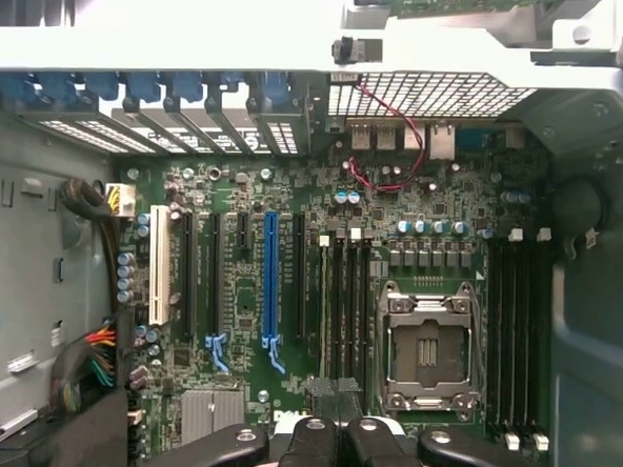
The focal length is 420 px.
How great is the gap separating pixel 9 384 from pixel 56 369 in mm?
32

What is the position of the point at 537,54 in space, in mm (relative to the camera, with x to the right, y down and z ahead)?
(97, -77, 175)

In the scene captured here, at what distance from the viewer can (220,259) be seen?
306 millimetres

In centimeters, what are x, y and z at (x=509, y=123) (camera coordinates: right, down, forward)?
(13.5, -7.5, 28.0)

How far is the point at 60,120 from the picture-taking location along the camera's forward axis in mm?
216

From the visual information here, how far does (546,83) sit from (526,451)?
0.878 feet

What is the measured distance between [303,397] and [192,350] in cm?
9.1

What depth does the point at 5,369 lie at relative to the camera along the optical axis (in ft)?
0.693

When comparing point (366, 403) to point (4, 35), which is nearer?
point (4, 35)

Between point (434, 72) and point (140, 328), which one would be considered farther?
point (140, 328)

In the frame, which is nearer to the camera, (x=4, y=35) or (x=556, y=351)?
(x=4, y=35)

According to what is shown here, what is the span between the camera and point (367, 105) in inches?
9.99

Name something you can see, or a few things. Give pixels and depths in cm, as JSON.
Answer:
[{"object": "CPU socket", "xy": [428, 344], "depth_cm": 30.5}]

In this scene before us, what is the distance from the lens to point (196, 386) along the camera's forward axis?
311mm

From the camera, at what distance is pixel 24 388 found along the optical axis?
22.4 cm

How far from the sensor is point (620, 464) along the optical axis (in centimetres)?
23.7

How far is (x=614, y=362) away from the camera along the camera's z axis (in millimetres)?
243

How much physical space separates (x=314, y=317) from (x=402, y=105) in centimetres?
16.1
